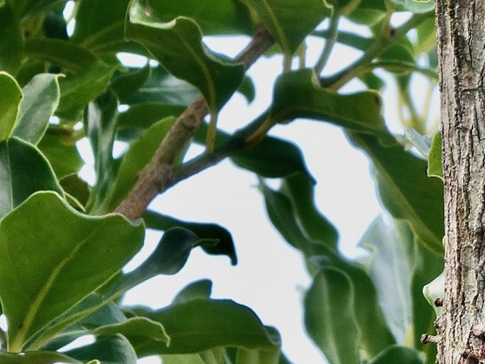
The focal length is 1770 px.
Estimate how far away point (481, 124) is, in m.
0.44
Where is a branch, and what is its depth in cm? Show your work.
Position in the image: (180, 141)
Endpoints: (124, 215), (266, 29)
Size in pixels = √((266 − 124)² + (215 − 29)²) = 234 px
True size ≈ 8.8 cm
Depth = focal length × true size ÷ size in pixels = 1770 × 8.8 ÷ 234 = 66.6 cm
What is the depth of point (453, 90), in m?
0.45
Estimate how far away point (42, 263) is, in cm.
56.8
